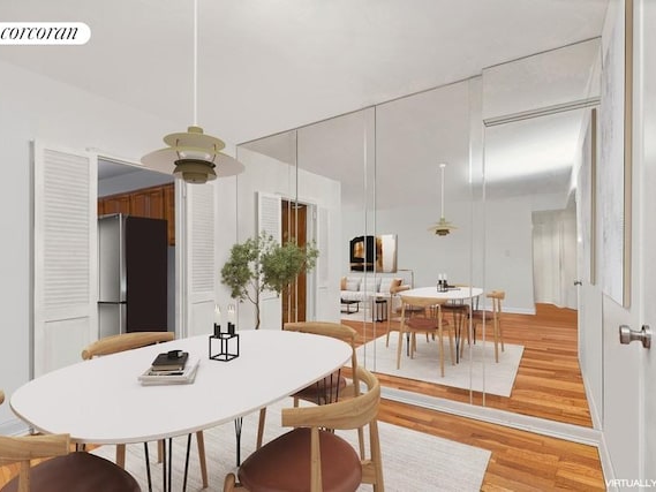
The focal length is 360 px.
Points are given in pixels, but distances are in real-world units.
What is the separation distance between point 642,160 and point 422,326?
2330 mm

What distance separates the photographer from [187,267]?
3.80 meters

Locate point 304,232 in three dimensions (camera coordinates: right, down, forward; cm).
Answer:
(-26, -16, 407)

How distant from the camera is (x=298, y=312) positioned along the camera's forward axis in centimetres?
423

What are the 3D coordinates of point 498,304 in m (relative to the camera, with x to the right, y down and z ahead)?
(1.32, 0.46, 2.74)

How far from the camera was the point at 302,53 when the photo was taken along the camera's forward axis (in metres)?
2.44

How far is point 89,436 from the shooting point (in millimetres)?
972

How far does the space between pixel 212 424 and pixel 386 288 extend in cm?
253

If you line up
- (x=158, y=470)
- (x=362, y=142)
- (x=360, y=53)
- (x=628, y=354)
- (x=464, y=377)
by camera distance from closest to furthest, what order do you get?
(x=628, y=354)
(x=158, y=470)
(x=360, y=53)
(x=464, y=377)
(x=362, y=142)

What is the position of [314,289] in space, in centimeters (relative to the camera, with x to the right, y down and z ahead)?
(-15, 50, 407)

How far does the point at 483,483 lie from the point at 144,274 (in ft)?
11.8

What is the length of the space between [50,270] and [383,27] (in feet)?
9.57

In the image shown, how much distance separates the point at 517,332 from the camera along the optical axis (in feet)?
8.69

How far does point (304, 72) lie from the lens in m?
2.70

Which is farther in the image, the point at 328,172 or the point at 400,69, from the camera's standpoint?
the point at 328,172

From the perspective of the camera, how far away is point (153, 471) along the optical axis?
2060 millimetres

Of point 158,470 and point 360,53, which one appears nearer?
point 158,470

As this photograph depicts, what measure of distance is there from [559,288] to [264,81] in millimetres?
2751

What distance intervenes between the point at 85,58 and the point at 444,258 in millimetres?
3074

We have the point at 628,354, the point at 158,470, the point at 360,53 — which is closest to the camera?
the point at 628,354

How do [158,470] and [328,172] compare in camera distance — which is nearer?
[158,470]

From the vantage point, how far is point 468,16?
207 cm

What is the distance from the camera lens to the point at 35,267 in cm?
265
